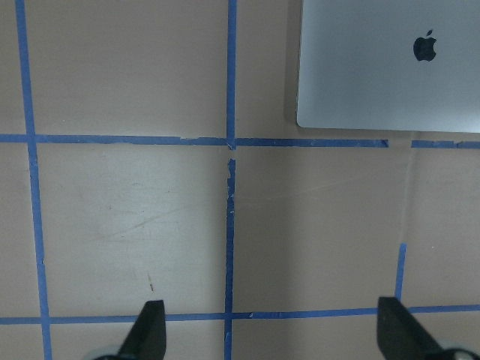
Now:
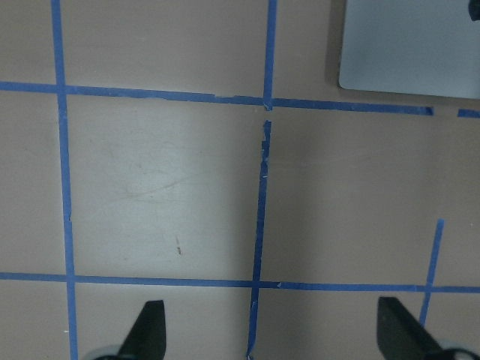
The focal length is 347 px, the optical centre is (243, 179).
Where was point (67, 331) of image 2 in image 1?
out of view
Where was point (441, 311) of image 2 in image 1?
hidden
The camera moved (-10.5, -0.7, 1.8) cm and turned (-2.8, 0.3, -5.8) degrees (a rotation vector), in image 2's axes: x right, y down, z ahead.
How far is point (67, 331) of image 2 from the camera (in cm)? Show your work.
Match in image 1: out of view, so can't triangulate
Depth ≈ 45.1 cm
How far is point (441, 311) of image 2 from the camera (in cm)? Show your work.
Match in image 1: hidden, so can't triangulate
Depth ≈ 48.8 cm
